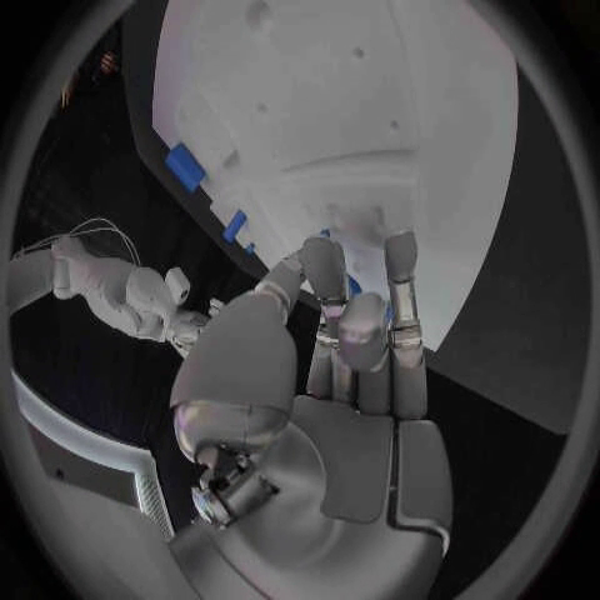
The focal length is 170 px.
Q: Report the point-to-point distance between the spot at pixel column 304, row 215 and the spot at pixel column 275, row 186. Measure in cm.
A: 3.5 centimeters
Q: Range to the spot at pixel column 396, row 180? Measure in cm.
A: 8.3 centimeters
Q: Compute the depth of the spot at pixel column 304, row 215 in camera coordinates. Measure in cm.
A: 16.0 centimeters
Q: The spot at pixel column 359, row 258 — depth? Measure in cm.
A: 16.0 centimeters
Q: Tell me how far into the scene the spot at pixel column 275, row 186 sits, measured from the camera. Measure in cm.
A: 14.8 centimeters
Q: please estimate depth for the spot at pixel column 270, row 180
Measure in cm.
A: 14.4 centimeters
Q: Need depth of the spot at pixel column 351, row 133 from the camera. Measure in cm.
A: 7.3 centimeters
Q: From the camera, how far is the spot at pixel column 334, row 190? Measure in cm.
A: 11.6 centimeters
